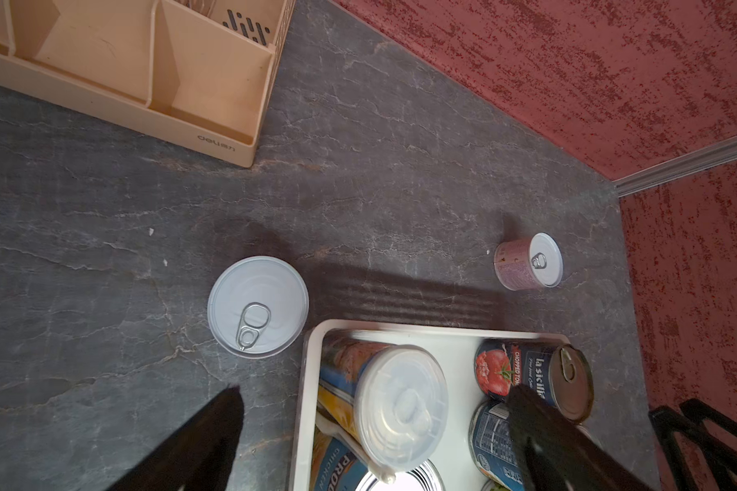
- Quick one: fingertip distance to the small pink-labelled can seen at <529, 261> (mm)?
- Something like 367mm.
- What move do the gripper fingers need, in their own frame, to reach the low organiser tray seen at <458, 476> (mm)?
- Head 101mm right, 299mm down and 116mm forward.
